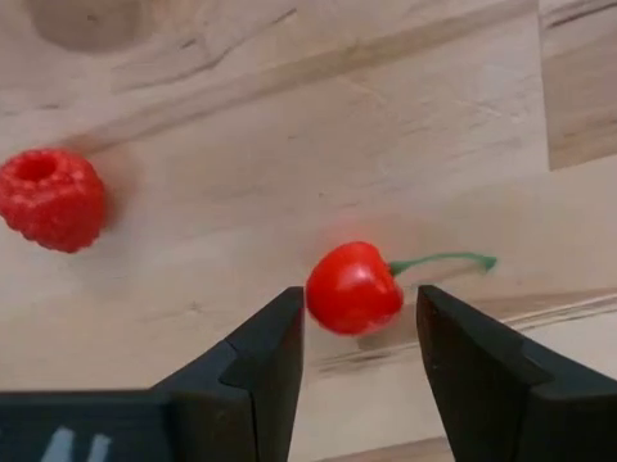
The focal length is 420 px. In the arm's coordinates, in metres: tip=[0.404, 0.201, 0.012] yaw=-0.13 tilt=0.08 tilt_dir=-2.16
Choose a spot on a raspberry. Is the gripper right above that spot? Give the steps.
Raspberry: pixel (49, 199)
Spot straight below the gripper: (367, 303)
Offset right in the picture ≈ -0.073 m
Offset up in the picture ≈ 0.030 m
Picture right, in the arm's axes = (cos(yaw), sin(yaw)) = (cos(-0.13), sin(-0.13)) = (0.992, -0.130)
Picture up, in the arm's axes = (-sin(yaw), cos(yaw)) = (0.130, 0.992)
Move = offset right · picture right + offset up · picture up = -0.073 · (0.992, -0.130) + 0.030 · (0.130, 0.992) = (-0.069, 0.039) m
Target = tip + move = (0.404, 0.201) + (-0.069, 0.039) = (0.335, 0.240) m
Distance to move = √((-0.069)² + 0.039²) = 0.079 m
Lined up (within 0.02 m)? 0.079 ≥ 0.02, so no
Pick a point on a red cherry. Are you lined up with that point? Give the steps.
Red cherry: pixel (355, 288)
Spot straight below the gripper: (367, 303)
Offset right in the picture ≈ -0.003 m
Offset up in the picture ≈ 0.004 m
Picture right, in the arm's axes = (cos(yaw), sin(yaw)) = (cos(-0.13), sin(-0.13)) = (0.992, -0.130)
Picture up, in the arm's axes = (-sin(yaw), cos(yaw)) = (0.130, 0.992)
Move = offset right · picture right + offset up · picture up = -0.003 · (0.992, -0.130) + 0.004 · (0.130, 0.992) = (-0.002, 0.004) m
Target = tip + move = (0.404, 0.201) + (-0.002, 0.004) = (0.402, 0.205) m
Distance to move = √((-0.002)² + 0.004²) = 0.004 m
Lined up (within 0.02 m)? 0.004 < 0.02, so yes
